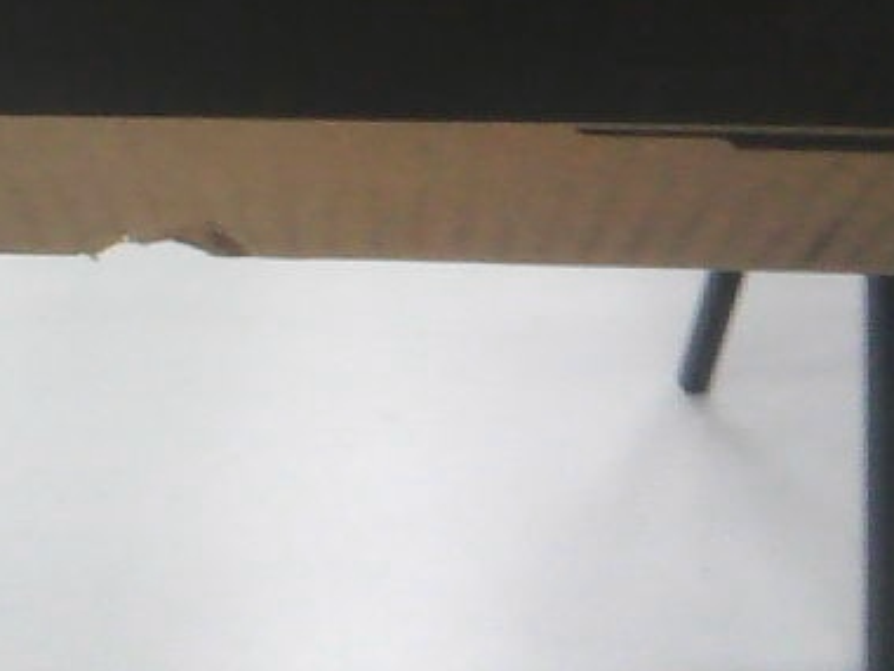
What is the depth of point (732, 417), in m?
1.56
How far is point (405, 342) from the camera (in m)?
1.76
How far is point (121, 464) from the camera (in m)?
1.50
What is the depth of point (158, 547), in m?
1.38
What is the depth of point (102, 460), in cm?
152.2
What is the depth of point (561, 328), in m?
1.76
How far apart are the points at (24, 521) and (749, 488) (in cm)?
89.4
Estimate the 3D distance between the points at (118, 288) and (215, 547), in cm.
66.5
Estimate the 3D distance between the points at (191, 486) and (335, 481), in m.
0.18
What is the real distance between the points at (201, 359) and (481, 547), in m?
0.56
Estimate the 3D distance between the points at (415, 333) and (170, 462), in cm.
46.1
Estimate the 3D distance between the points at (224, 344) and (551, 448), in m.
0.54
